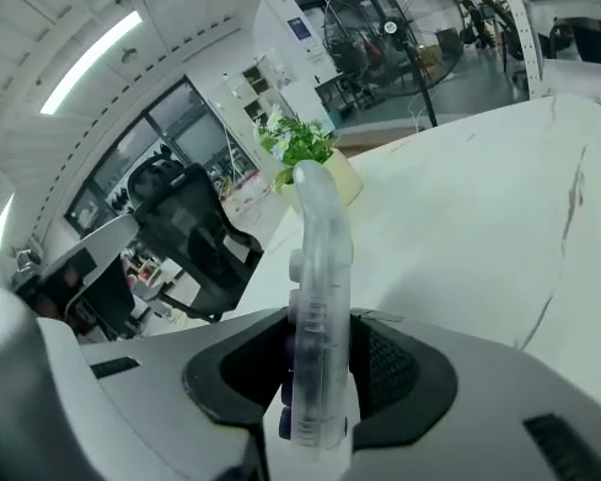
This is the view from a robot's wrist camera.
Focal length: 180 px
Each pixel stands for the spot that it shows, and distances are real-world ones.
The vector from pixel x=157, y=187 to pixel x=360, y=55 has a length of 3.89 m.
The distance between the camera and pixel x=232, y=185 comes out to 3.05 m.
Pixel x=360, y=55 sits 2.29 m from the camera.
